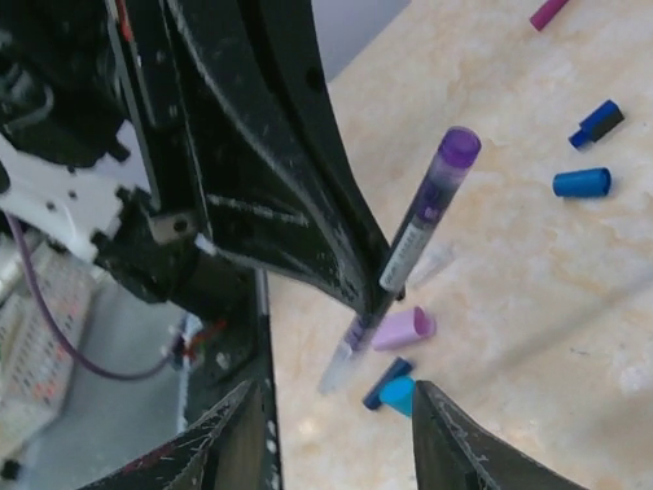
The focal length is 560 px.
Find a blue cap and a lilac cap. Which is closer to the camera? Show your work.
Blue cap: pixel (581, 184), depth ~ 33.5 cm
Lilac cap: pixel (458, 149), depth ~ 13.0 cm
Compare the depths: 13.0 < 33.5
Answer: lilac cap
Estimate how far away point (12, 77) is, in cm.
28.2
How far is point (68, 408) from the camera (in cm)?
77.5
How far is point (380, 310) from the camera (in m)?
0.185
